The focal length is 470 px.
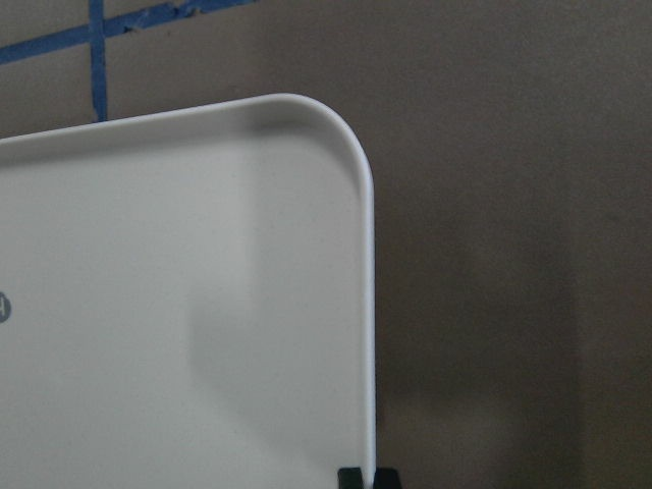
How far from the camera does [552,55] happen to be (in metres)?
0.17

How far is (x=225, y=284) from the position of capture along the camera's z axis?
7.62 inches

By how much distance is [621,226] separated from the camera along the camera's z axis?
0.17m

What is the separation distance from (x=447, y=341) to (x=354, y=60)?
0.407 feet

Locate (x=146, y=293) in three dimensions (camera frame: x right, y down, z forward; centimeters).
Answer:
(-7.9, 2.2, 20.5)

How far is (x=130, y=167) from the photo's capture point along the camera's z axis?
21.4cm

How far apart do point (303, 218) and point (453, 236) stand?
0.06 m

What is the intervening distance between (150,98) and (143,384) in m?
0.14

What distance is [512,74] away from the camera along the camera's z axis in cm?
18.0

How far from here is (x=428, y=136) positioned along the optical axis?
0.626 feet

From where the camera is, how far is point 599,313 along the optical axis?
17.0 cm

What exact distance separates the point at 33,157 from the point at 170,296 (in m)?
0.11

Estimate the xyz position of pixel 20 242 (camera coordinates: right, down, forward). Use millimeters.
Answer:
(-150, 0, 230)

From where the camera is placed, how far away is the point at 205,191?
200 mm

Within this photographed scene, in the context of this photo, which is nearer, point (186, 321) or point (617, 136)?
point (617, 136)

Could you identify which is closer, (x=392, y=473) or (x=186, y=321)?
(x=392, y=473)

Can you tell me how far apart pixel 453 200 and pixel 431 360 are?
0.213 feet

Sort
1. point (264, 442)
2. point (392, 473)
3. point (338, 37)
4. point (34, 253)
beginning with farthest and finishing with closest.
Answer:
point (34, 253), point (338, 37), point (264, 442), point (392, 473)

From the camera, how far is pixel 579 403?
172mm

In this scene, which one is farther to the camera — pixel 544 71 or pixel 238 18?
pixel 238 18

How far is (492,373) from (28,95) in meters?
0.28

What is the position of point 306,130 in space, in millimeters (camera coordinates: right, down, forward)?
(-9, -45, 190)

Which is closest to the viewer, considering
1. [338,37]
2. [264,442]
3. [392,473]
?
[392,473]
